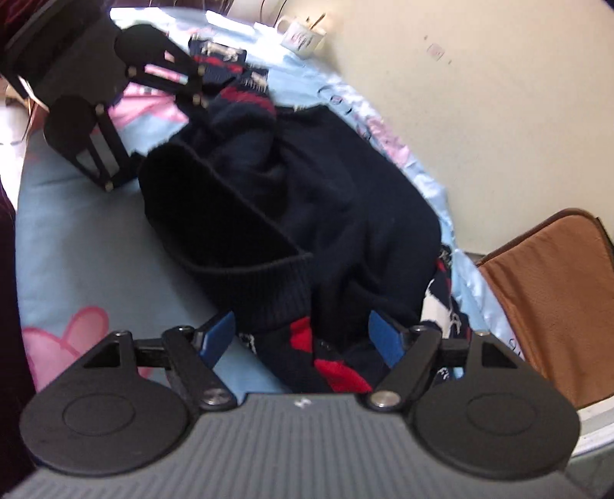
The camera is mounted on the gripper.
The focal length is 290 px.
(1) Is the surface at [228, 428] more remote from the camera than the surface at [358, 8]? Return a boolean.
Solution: false
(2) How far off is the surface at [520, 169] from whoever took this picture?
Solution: 34.8 cm
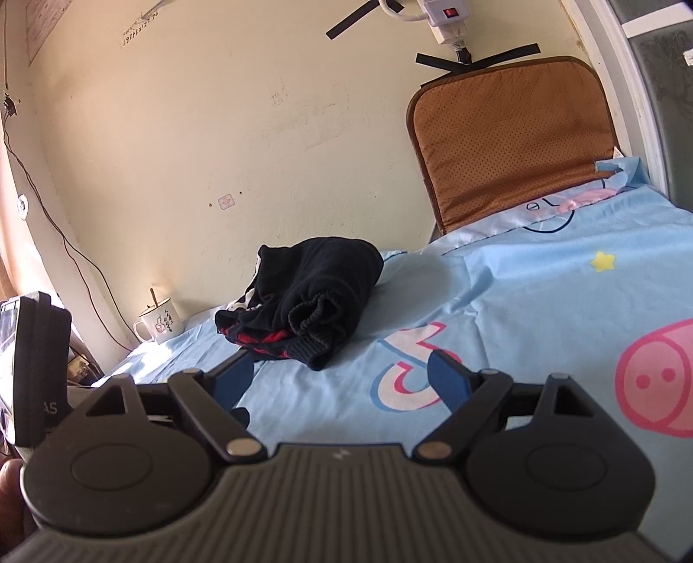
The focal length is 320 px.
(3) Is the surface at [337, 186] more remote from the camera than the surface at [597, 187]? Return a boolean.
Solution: true
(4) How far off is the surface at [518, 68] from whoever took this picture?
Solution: 36.8 cm
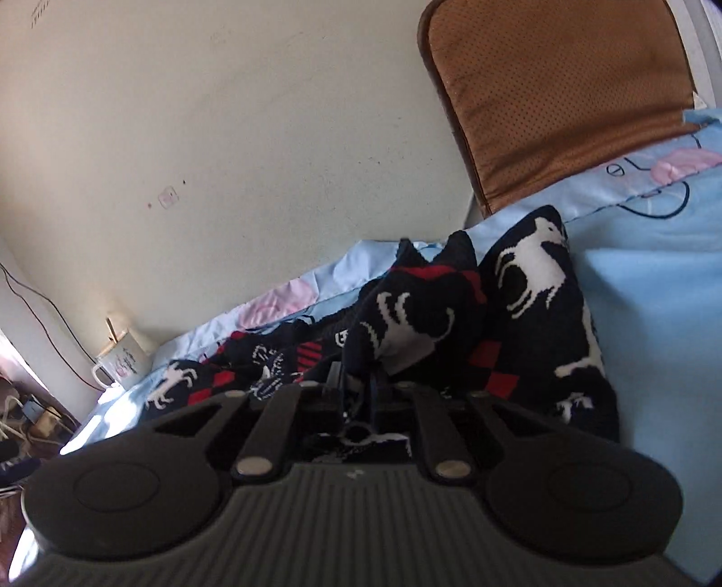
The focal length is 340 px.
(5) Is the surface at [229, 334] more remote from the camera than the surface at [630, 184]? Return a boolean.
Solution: true
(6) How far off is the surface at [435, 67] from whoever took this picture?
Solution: 26.7 cm
